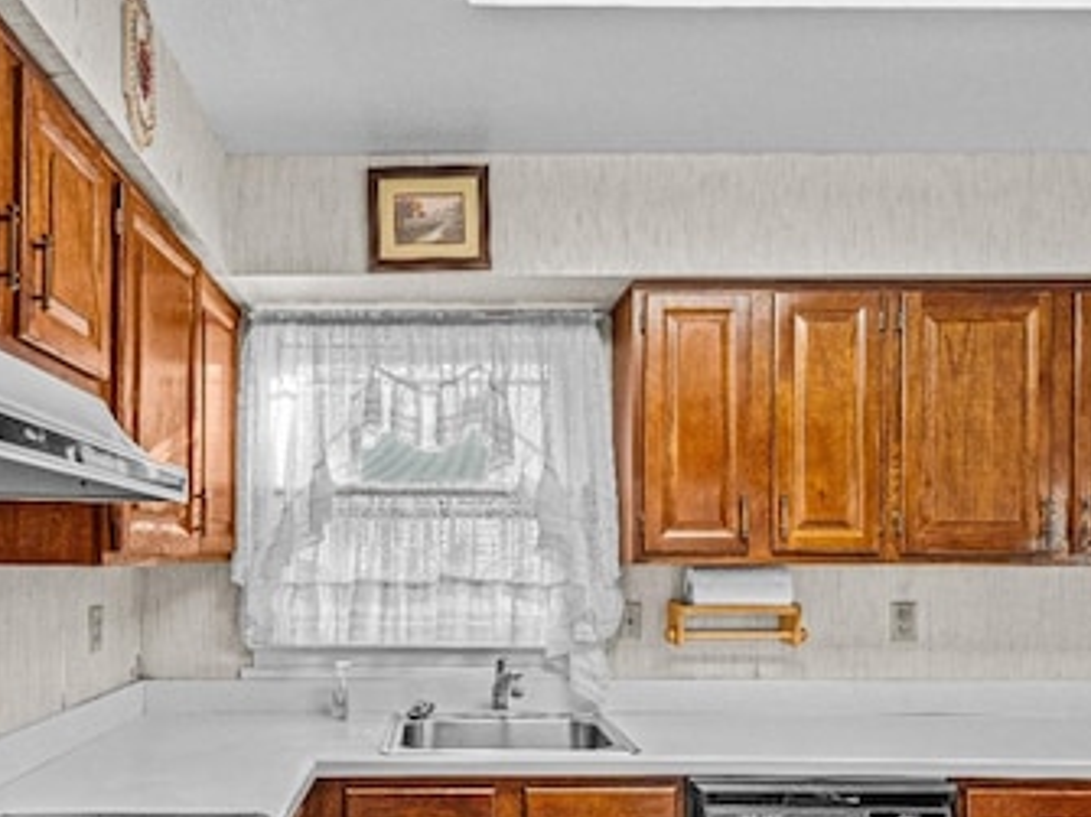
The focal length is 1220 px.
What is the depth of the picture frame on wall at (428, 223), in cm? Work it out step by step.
Endpoints: (367, 217), (490, 217)
Real span ≈ 32.8 cm
Apparent span = 490 - 367 = 123 px
Depth = focal length · real span / apparent span = 1220 · 32.8 / 123 = 325.3 cm
